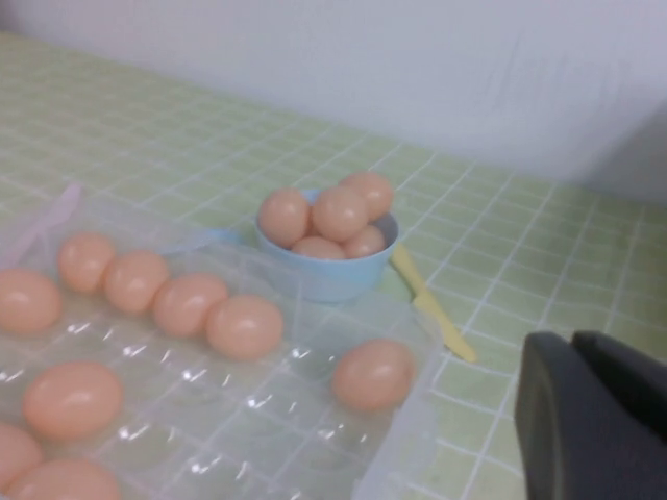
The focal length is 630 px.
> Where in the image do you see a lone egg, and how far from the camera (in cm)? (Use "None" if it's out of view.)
(374, 373), 38.2 cm
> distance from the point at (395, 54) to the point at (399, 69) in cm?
approx. 1.8 cm
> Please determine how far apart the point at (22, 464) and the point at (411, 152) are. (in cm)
approx. 58.6 cm
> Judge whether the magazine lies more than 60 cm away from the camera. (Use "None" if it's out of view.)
None
